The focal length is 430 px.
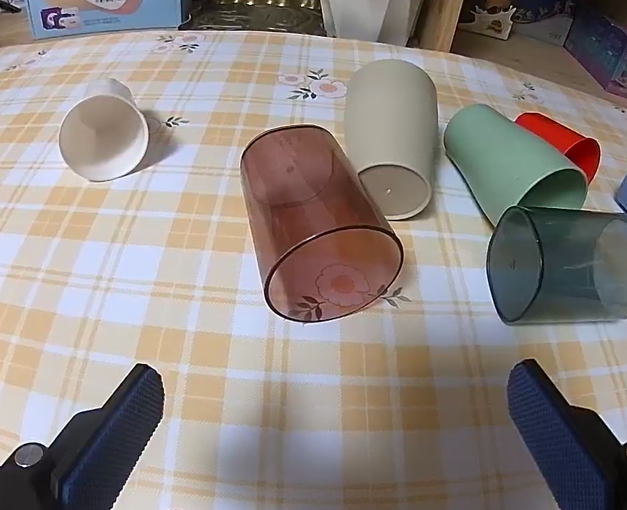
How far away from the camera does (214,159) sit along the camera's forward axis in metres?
0.309

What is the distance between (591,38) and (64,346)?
0.890 m

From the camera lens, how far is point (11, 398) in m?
0.176

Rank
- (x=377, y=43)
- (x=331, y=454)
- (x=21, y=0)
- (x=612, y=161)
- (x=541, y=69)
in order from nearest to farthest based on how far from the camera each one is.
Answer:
(x=331, y=454) < (x=612, y=161) < (x=377, y=43) < (x=541, y=69) < (x=21, y=0)

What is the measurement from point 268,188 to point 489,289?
14.9 cm

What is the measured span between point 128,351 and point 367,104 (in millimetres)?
212

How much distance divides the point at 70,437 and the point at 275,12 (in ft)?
2.219

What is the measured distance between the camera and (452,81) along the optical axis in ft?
1.444

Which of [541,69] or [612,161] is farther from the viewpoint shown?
[541,69]

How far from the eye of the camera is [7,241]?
240 mm

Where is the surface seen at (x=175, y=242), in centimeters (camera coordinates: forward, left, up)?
(25.4, 8.5, 0.7)

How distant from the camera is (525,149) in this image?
0.247m

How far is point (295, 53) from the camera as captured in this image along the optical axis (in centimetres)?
44.0

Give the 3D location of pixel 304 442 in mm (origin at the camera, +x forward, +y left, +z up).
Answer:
(185, 5, -87)

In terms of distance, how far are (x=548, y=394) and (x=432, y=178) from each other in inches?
7.42

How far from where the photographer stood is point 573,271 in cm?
19.4

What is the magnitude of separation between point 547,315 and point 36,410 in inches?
10.99

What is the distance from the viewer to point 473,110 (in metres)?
0.295

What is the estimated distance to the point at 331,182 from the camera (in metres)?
0.204

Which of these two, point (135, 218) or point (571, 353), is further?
point (135, 218)

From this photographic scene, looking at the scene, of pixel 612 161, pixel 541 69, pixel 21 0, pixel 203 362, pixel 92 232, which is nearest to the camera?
pixel 203 362

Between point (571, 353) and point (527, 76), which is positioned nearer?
point (571, 353)

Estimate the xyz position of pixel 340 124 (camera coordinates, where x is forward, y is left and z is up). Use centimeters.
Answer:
(35.4, -2.2, 11.1)
